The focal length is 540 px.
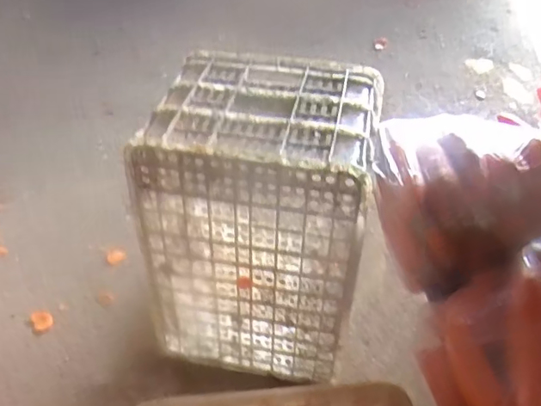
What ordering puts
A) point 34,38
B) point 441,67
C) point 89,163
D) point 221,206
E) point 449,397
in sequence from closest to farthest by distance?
point 449,397 < point 221,206 < point 89,163 < point 441,67 < point 34,38

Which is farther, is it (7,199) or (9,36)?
(9,36)

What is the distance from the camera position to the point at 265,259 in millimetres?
797

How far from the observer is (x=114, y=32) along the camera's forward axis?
199.3 centimetres

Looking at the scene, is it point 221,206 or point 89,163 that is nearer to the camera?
point 221,206

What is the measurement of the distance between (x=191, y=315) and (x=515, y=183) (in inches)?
21.34

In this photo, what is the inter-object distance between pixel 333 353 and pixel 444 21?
60.30 inches

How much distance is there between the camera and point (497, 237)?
2.485 feet

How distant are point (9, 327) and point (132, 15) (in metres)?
1.437

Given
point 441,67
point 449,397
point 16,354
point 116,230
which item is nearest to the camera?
point 449,397

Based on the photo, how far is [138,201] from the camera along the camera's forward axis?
0.770 meters

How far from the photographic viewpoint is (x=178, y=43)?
6.184ft

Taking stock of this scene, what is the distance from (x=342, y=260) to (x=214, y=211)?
19.3 cm

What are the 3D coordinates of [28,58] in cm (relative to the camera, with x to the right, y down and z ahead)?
(-84.6, -50.7, 188.7)

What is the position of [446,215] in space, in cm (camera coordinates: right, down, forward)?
(24.2, 1.7, 74.6)

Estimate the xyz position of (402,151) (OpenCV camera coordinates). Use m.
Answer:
(0.196, -0.076, 0.805)

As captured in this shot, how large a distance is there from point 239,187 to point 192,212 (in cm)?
8.6

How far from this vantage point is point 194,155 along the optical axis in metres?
0.707

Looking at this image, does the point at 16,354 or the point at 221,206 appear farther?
the point at 16,354

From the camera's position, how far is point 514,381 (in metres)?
0.608

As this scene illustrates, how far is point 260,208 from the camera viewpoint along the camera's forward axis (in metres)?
0.738

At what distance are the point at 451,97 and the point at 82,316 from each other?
1216 mm

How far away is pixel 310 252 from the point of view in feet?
2.534
